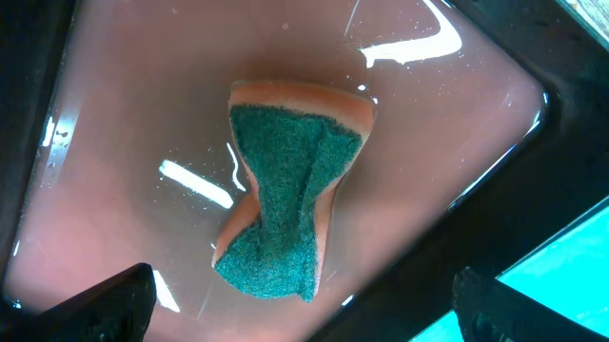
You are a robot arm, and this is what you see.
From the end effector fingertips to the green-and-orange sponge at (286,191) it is 0.032 meters.
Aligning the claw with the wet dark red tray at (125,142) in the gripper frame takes 0.078 meters left and 0.025 meters up.
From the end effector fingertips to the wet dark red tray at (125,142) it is 0.098 meters.
